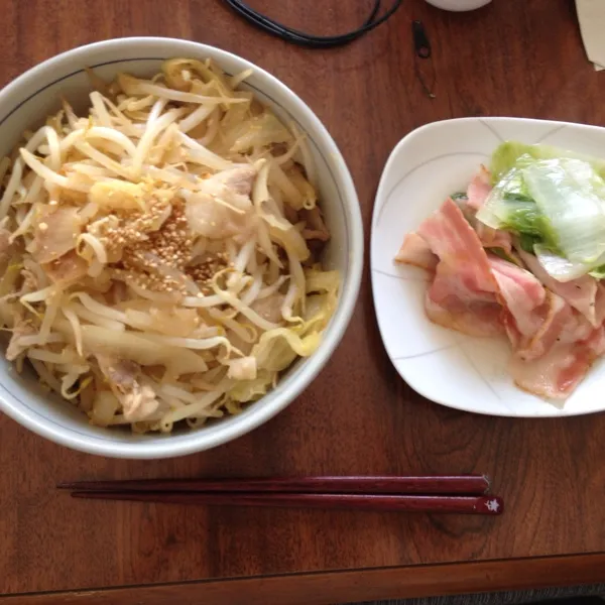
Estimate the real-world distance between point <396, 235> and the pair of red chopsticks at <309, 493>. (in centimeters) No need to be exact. 15
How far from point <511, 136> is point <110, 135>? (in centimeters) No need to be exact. 24
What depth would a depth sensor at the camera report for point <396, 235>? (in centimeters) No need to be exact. 56
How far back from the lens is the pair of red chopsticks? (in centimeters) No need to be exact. 51
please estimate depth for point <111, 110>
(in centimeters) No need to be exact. 47
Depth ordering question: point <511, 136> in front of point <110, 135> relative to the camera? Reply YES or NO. NO
